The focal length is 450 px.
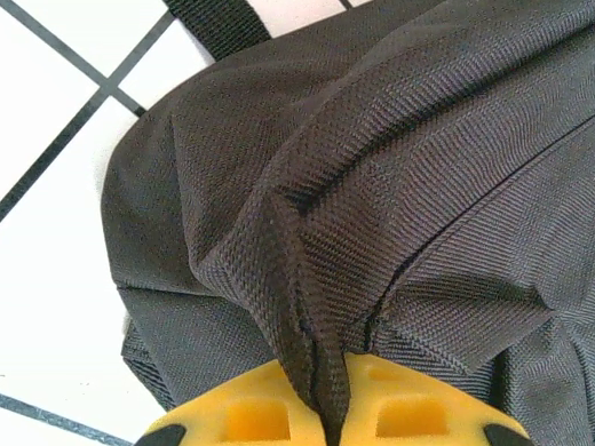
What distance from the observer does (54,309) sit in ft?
0.497

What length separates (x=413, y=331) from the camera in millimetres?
110

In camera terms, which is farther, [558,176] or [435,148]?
[558,176]

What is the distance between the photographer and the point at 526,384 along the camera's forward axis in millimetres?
143

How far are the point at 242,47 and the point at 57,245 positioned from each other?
9.8 cm

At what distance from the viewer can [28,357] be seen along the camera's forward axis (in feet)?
0.489

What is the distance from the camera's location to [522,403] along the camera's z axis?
5.61 inches

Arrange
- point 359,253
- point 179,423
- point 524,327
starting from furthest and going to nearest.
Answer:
1. point 524,327
2. point 359,253
3. point 179,423

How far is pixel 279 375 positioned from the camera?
81 mm

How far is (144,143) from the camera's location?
13.9 cm

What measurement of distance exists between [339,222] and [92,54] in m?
0.108

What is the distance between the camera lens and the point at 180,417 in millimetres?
68

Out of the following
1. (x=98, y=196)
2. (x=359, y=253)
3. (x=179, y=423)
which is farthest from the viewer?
(x=98, y=196)

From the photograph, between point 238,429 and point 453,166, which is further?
point 453,166

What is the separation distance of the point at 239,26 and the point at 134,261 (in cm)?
9.9

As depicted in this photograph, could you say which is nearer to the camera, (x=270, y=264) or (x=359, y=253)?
(x=270, y=264)

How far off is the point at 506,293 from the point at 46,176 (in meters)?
0.148

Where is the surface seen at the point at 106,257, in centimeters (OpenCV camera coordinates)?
(-6.5, 1.2, 15.8)

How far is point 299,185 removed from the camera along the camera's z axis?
9.2 cm

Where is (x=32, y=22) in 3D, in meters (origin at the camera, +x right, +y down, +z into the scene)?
(-0.081, -0.062, 0.141)

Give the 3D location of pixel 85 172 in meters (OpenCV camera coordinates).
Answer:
(-0.070, -0.017, 0.153)

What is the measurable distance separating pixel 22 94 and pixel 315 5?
0.119 meters
